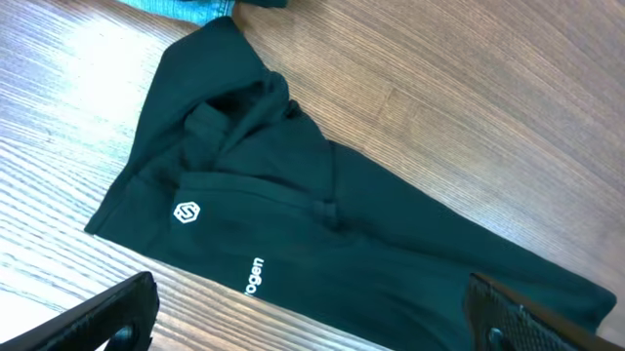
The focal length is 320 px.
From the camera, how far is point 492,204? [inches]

approximately 15.1 inches

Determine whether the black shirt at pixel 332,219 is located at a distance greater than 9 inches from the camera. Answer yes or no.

yes

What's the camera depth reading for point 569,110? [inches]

approximately 16.2 inches

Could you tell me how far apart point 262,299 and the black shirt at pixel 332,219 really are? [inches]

approximately 4.2 inches

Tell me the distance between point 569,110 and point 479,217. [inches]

approximately 7.8 inches

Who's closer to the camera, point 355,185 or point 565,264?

point 355,185

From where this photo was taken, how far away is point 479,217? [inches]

approximately 14.9 inches

